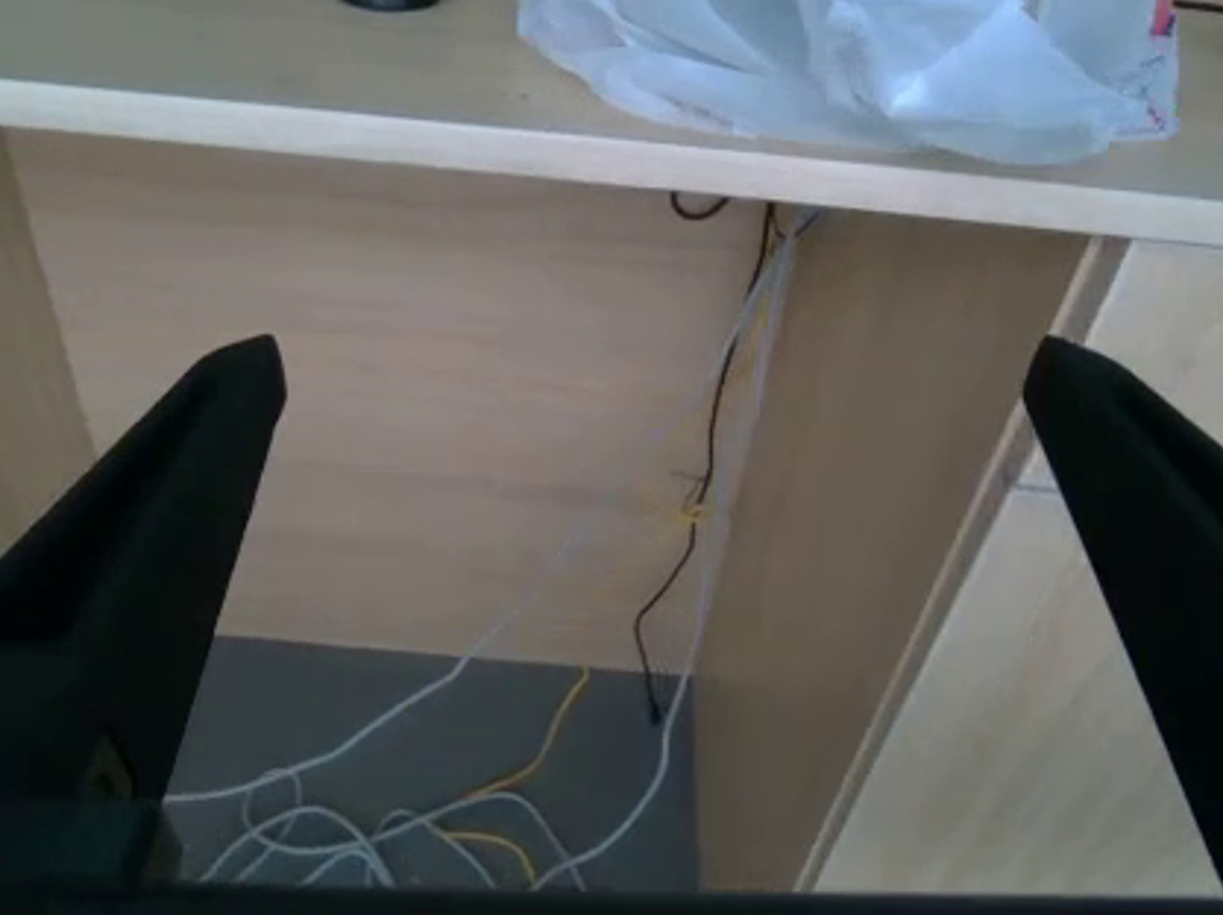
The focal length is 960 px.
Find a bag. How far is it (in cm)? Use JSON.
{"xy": [857, 7], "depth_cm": 27.1}
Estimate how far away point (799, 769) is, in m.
0.703
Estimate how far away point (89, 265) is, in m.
0.893
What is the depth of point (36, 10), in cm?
40.9
